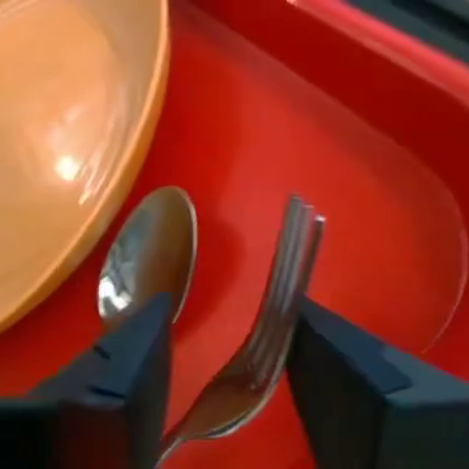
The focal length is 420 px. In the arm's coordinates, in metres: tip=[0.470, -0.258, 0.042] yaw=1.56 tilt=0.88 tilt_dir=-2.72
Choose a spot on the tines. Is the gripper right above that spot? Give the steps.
Tines: pixel (254, 352)
Where the gripper would land: (273, 334)
Offset right in the image: about 0.007 m (measured in the arm's xy plane; from this camera angle, the point appears left of the landing spot)
Offset up in the image: about -0.012 m
Image right, in the arm's axes = (cos(yaw), sin(yaw)) = (cos(1.56), sin(1.56)) = (0.011, 1.000)
Image up, in the arm's axes = (-sin(yaw), cos(yaw)) = (-1.000, 0.011)
Move = offset right * image right + offset up * image up = 0.007 * (0.011, 1.000) + (-0.012) * (-1.000, 0.011) = (0.012, 0.007) m
Goal = tip + move = (0.470, -0.258) + (0.012, 0.007) = (0.482, -0.251) m
Length of the move = sqrt(0.012^2 + 0.007^2) = 0.014 m
Lined up (within 0.02 m)? 0.014 < 0.02, so yes
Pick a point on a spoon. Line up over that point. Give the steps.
Spoon: pixel (150, 248)
Where the gripper would land: (273, 334)
Offset right in the image: about -0.036 m
Offset up in the image: about 0.030 m
Image right, in the arm's axes = (cos(yaw), sin(yaw)) = (cos(1.56), sin(1.56)) = (0.011, 1.000)
Image up, in the arm's axes = (-sin(yaw), cos(yaw)) = (-1.000, 0.011)
Move = offset right * image right + offset up * image up = -0.036 * (0.011, 1.000) + 0.030 * (-1.000, 0.011) = (-0.030, -0.036) m
Goal = tip + move = (0.470, -0.258) + (-0.030, -0.036) = (0.440, -0.294) m
Length of the move = sqrt((-0.030)^2 + (-0.036)^2) = 0.047 m
Lined up before the move (within 0.02 m)? 0.047 >= 0.02, so no
